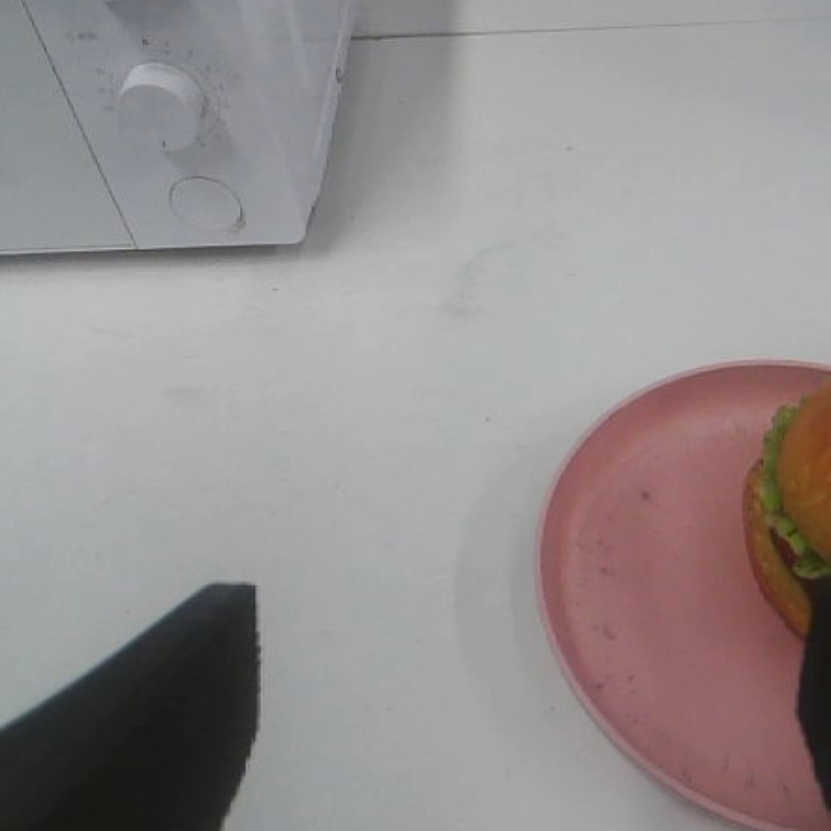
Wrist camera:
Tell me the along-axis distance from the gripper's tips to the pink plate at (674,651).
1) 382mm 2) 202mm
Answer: 2
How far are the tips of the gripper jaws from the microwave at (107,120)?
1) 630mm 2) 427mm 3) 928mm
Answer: 2
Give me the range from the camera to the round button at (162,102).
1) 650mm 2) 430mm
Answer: 2
